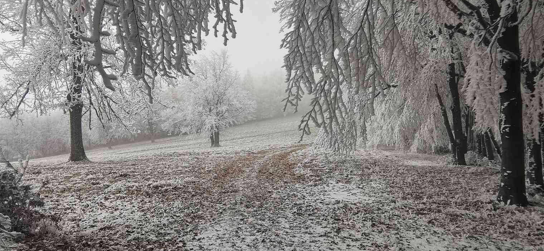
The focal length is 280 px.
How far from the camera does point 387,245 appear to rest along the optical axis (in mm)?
3818

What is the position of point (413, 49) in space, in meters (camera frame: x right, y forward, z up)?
(2.46, 4.95, 1.32)

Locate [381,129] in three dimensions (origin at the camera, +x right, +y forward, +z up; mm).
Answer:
(4446, 11574, -172)

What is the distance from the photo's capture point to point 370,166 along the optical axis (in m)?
9.12

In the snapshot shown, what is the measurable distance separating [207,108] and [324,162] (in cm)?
1233

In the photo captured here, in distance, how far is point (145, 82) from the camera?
1.44 meters

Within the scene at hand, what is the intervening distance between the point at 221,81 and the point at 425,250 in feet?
59.0

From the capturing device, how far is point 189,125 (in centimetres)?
2090

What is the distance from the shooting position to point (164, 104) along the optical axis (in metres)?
11.5

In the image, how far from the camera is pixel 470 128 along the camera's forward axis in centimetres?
1105

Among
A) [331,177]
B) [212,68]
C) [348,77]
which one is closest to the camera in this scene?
[348,77]

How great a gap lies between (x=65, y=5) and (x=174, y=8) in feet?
26.4

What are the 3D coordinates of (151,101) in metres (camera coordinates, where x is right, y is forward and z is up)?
(-0.59, 1.36, 0.12)

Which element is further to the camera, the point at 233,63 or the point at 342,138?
the point at 233,63

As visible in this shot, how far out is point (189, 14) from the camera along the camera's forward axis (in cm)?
231

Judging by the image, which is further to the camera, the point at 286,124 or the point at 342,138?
the point at 286,124

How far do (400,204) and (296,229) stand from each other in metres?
2.33

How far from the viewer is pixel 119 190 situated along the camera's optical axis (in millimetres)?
5625

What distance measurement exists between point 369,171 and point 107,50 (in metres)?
8.04

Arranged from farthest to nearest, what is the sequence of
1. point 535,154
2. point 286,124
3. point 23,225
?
point 286,124 > point 535,154 > point 23,225

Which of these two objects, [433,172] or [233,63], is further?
[233,63]

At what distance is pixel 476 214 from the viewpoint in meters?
4.83

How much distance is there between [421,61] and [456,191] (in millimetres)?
3633
